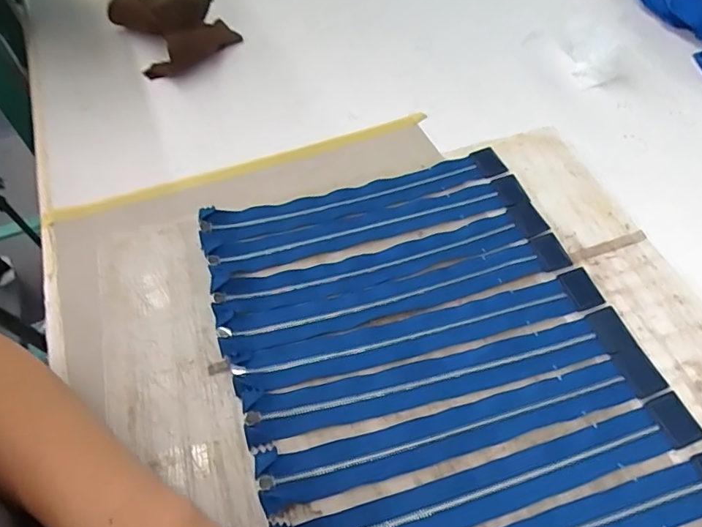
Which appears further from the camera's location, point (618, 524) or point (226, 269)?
point (226, 269)

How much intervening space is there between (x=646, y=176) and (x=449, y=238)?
22.4 centimetres

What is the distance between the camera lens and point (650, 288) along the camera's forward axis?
41.7cm

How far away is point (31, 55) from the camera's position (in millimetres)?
654

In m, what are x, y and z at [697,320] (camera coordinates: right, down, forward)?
(0.277, 0.046, 0.398)

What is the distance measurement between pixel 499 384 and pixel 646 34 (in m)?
0.542

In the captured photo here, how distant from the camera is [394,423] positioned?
354 millimetres

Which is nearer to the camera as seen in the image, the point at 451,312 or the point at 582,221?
the point at 451,312

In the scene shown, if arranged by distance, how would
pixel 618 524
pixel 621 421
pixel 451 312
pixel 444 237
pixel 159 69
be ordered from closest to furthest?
pixel 618 524 → pixel 621 421 → pixel 451 312 → pixel 444 237 → pixel 159 69

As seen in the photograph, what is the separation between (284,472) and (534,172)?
0.355 m

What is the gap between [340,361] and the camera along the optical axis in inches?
15.04

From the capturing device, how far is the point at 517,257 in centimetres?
43.5

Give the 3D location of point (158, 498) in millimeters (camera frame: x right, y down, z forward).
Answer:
(-96, 118, 261)

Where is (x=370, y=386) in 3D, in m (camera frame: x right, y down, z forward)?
(0.014, 0.089, 0.371)

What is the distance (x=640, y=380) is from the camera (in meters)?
0.369

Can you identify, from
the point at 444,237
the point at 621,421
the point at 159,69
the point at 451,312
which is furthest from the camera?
the point at 159,69

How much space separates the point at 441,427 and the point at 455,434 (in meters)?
0.011

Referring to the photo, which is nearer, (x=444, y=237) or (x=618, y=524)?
(x=618, y=524)

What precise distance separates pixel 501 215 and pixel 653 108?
0.247 meters

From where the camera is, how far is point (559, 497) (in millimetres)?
324

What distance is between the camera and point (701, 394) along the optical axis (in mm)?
363

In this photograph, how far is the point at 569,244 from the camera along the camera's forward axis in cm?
44.5

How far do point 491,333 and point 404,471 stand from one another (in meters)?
0.124
